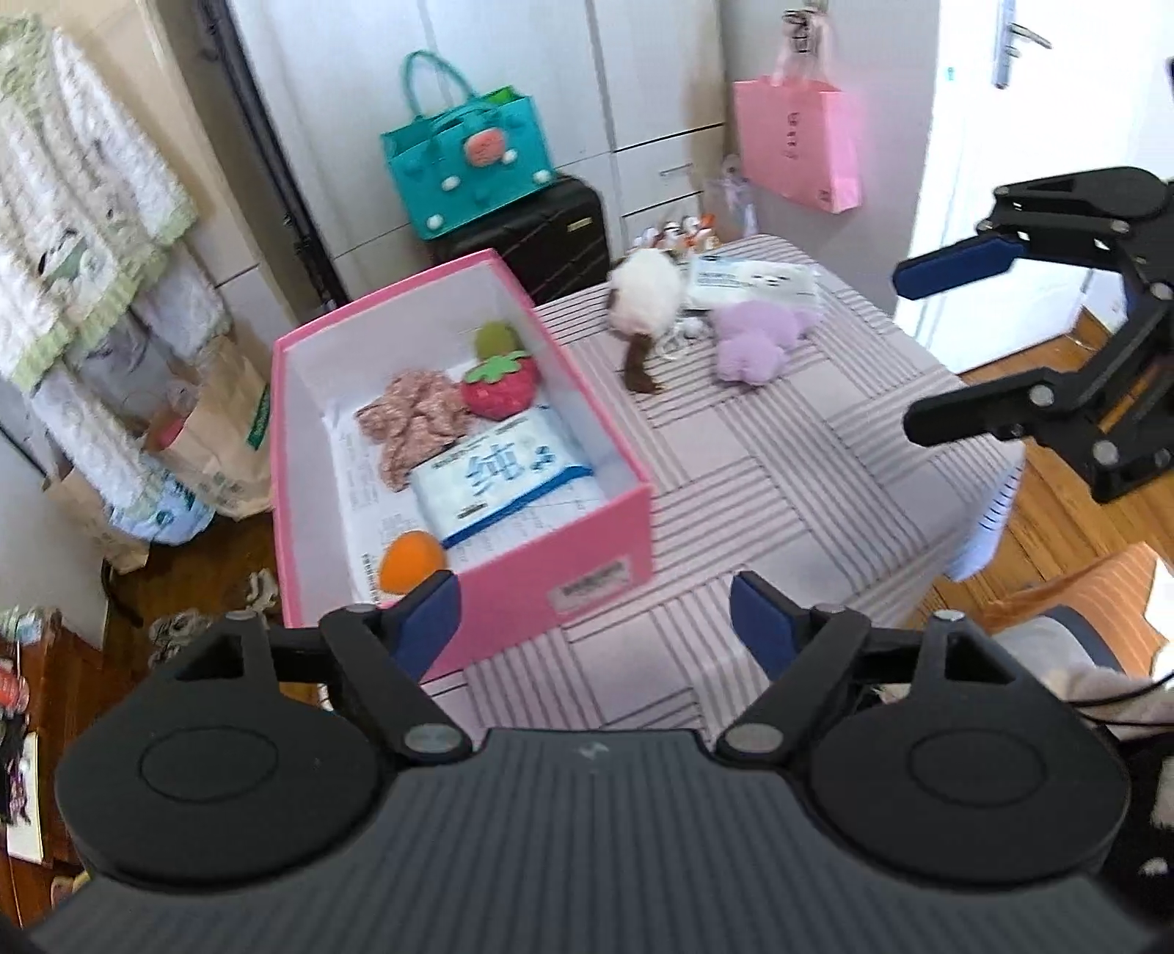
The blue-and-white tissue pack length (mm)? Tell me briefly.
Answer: Maybe 122mm.
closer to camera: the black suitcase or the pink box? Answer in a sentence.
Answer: The nearer one is the pink box.
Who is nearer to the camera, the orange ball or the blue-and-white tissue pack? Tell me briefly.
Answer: The orange ball, by the look of it.
